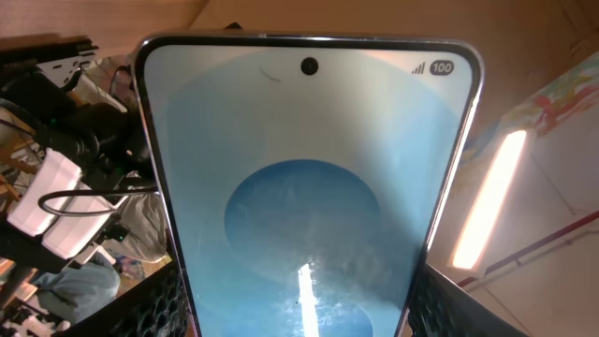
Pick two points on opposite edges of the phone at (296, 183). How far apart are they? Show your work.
Actual size ≈ 6.6 cm
Edges: (158, 183), (448, 183)
Size in pixels = 448 − 158 = 290 px
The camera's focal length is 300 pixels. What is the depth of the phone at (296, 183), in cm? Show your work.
Distance = focal length × actual size / size in pixels = 300 × 6.6 / 290 = 6.8 cm
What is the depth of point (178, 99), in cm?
6.1
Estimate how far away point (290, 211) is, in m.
0.073
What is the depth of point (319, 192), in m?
0.071
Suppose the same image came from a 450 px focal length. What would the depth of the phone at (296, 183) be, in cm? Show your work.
Distance = focal length × actual size / size in pixels = 450 × 6.6 / 290 = 10.2 cm
